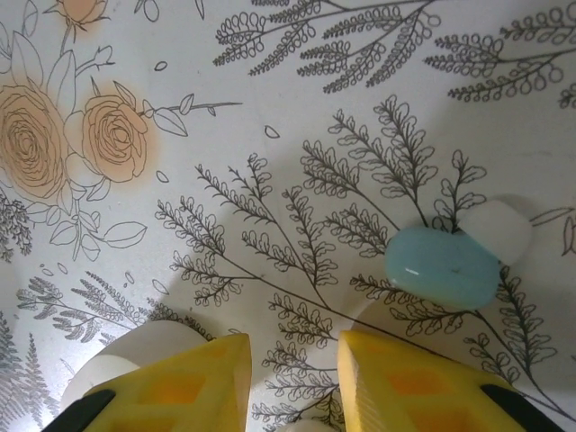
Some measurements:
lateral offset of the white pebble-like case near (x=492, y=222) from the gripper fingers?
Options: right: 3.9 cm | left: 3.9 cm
right: 3.9 cm
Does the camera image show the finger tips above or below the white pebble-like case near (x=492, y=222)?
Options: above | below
below
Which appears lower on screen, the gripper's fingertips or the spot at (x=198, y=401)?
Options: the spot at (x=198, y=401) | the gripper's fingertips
the spot at (x=198, y=401)
